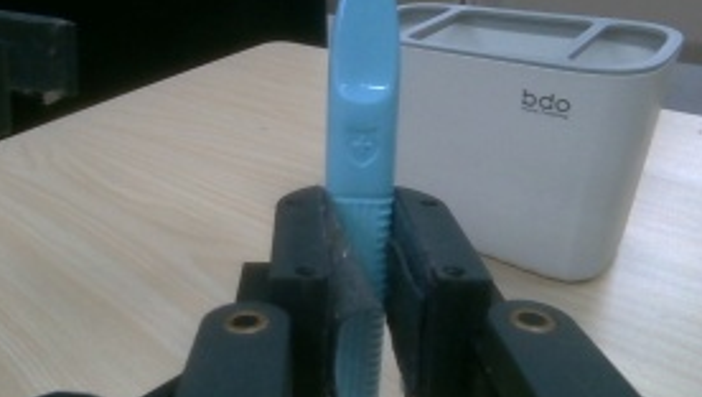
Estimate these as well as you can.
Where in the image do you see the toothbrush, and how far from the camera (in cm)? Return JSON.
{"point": [364, 120], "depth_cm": 8.1}
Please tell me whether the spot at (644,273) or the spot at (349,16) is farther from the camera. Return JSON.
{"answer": "spot at (644,273)"}
